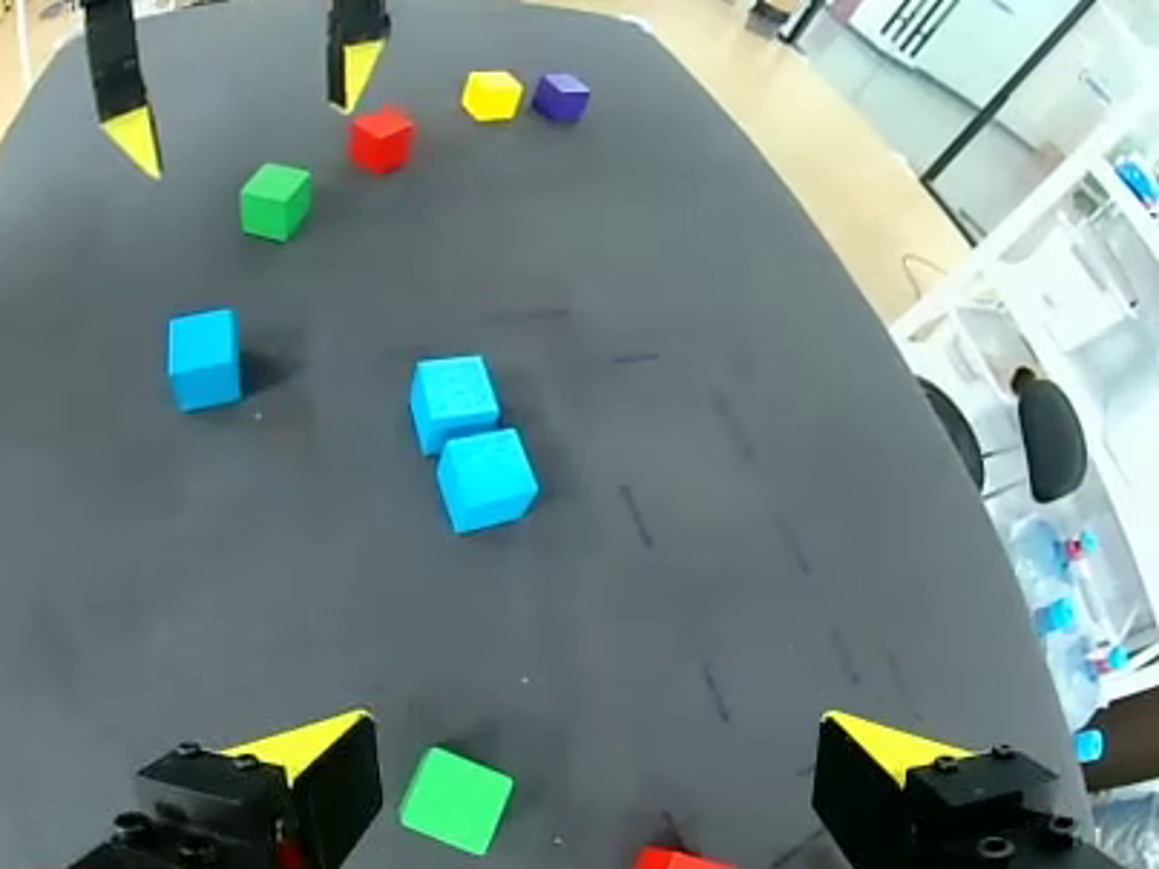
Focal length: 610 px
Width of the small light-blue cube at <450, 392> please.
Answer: 0.034 m
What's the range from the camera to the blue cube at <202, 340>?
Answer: 0.204 m
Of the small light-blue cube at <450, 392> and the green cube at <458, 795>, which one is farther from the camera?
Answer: the small light-blue cube
